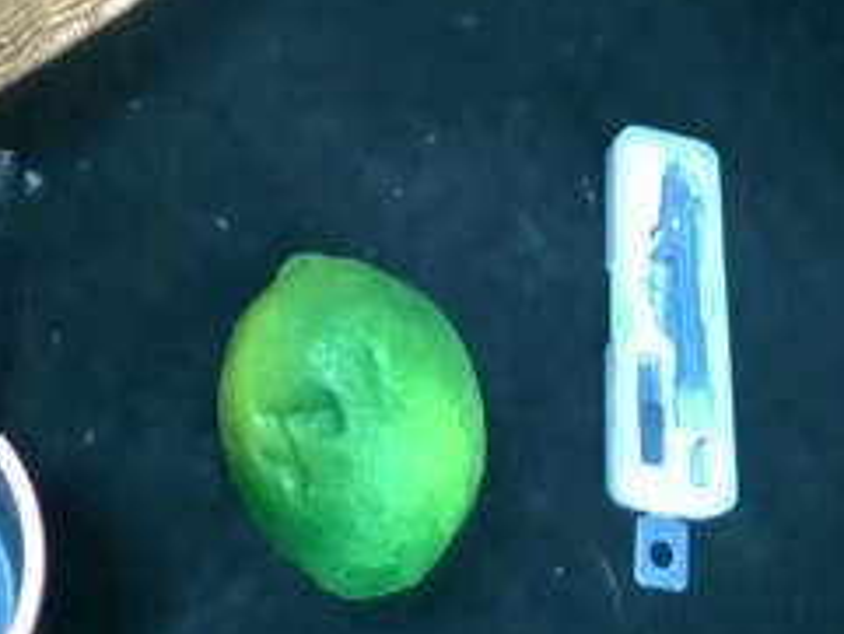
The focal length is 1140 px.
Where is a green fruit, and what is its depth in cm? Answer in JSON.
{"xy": [351, 387], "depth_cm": 26.1}
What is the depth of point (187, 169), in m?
0.346
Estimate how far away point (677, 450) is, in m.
0.332
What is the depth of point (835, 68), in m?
0.431
